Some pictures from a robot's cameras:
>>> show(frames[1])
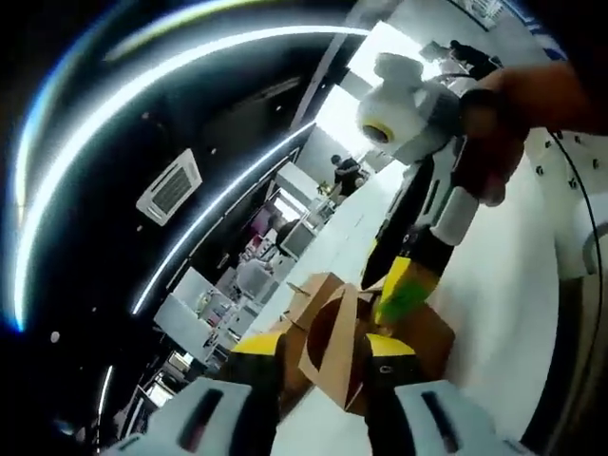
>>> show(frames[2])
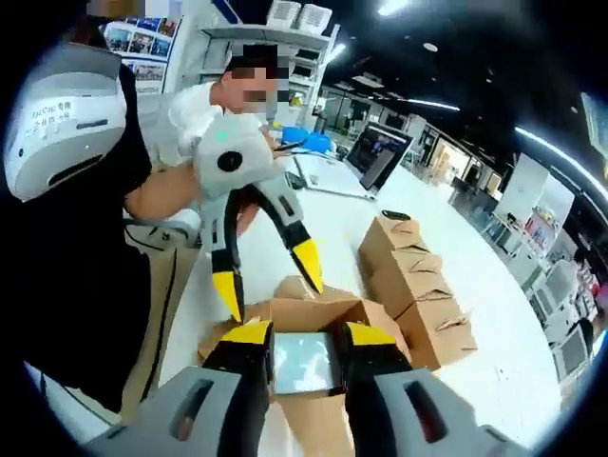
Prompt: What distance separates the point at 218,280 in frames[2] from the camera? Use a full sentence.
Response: The estimated depth of the point at 218,280 in frames[2] from the camera is 6.4in.

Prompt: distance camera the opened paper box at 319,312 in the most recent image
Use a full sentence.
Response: The distance from the camera to the opened paper box at 319,312 in the most recent image is 7.9in.

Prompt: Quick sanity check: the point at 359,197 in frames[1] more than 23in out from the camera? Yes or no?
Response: yes

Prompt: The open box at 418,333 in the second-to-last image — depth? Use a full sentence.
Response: The scene depth at the open box at 418,333 in the second-to-last image is 5.1in.

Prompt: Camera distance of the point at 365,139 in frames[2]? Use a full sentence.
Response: Along the camera's viewing axis, the point at 365,139 in frames[2] is 30.7in out.

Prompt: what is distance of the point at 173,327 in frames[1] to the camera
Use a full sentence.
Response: From the lens, the point at 173,327 in frames[1] is about 141.7in away.

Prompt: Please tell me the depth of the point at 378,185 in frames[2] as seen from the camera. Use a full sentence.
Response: The camera is separated from the point at 378,185 in frames[2] by 24.5in.

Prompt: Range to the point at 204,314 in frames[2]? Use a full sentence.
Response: From where the picture was taken, the point at 204,314 in frames[2] is about 8.5in away.

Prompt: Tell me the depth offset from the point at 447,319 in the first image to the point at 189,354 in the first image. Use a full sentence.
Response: Relative to the camera, the point at 189,354 in the first image is deeper than the point at 447,319 in the first image by 137.2in.

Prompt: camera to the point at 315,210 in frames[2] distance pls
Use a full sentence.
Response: Looking through the camera, the point at 315,210 in frames[2] is about 19.5in away.

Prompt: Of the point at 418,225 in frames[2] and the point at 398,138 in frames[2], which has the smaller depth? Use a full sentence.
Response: The point at 418,225 in frames[2] and the point at 398,138 in frames[2] differ in depth, and the closer of them is the point at 418,225 in frames[2].

